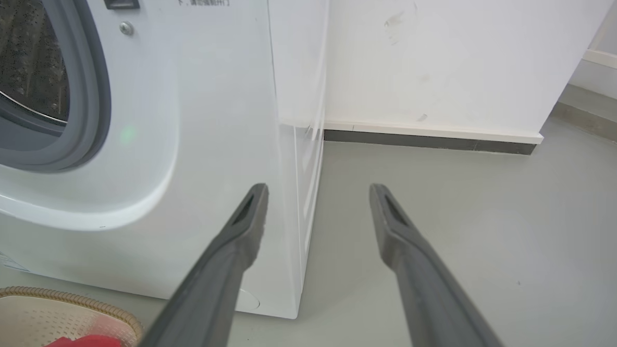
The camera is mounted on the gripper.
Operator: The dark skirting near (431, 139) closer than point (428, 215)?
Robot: no
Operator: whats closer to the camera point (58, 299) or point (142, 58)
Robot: point (142, 58)
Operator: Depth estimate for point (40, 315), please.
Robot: ~36.5 cm
